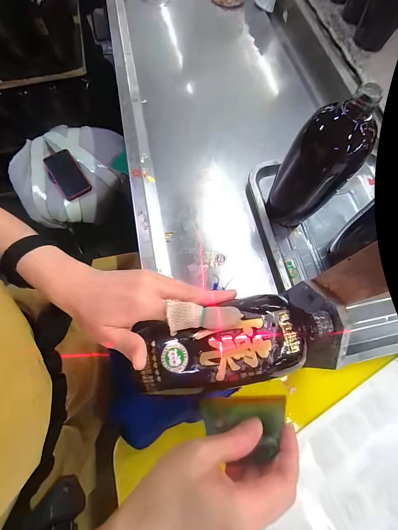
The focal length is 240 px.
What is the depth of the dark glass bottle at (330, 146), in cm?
33.0
